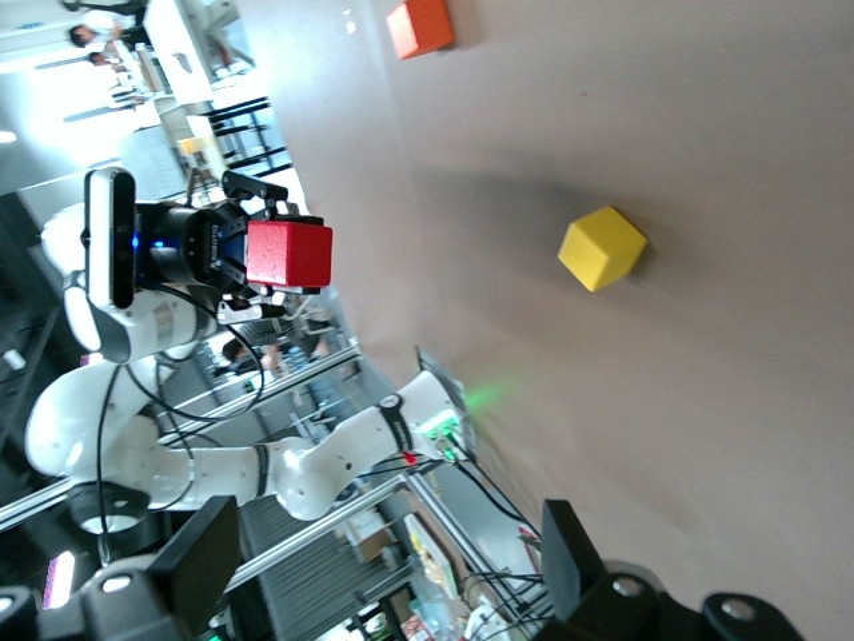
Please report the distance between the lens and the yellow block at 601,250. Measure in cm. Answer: 43.8 cm.
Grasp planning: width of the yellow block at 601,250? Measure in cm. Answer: 6.4 cm.
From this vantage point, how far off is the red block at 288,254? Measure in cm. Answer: 36.8 cm.
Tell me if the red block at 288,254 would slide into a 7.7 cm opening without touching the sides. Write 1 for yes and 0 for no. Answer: 1
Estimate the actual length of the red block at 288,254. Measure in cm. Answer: 6.4 cm.
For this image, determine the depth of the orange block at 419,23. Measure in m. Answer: 0.543 m.
